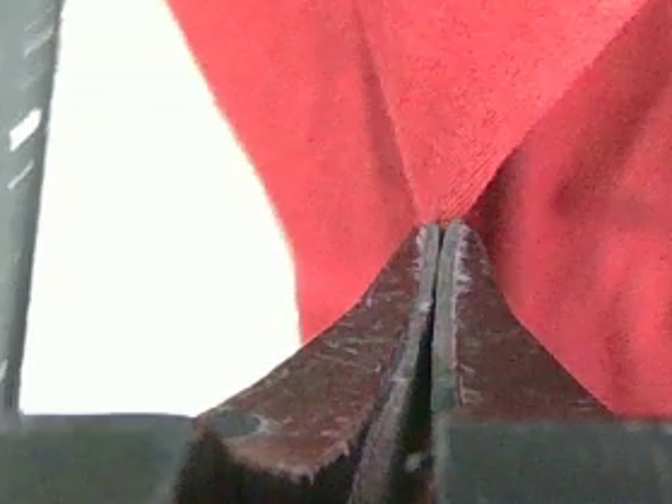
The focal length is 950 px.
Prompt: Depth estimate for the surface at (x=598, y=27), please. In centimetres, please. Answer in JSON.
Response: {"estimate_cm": 13.5}

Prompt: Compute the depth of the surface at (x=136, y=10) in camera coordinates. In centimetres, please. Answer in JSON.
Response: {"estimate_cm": 25.6}

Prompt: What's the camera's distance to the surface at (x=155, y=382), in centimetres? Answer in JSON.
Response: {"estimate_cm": 29.6}

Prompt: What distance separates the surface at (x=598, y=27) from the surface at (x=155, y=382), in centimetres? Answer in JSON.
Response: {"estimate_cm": 19.8}

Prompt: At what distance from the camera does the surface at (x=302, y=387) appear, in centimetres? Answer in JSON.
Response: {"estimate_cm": 8.8}

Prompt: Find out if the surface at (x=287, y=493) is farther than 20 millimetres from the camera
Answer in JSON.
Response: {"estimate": true}

